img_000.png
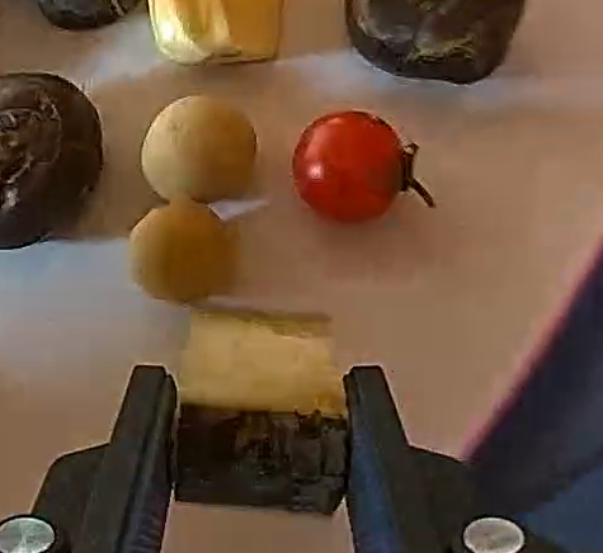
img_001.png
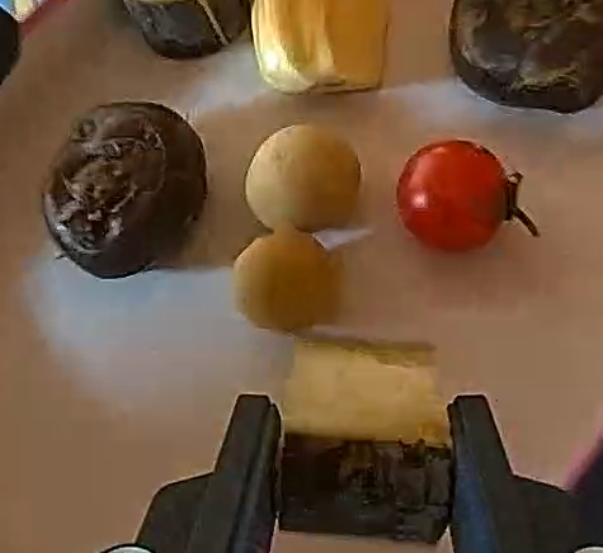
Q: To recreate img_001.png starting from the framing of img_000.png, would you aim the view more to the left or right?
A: left
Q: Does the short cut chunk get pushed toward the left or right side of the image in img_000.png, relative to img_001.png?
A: left
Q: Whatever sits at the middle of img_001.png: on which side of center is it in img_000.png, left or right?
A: left
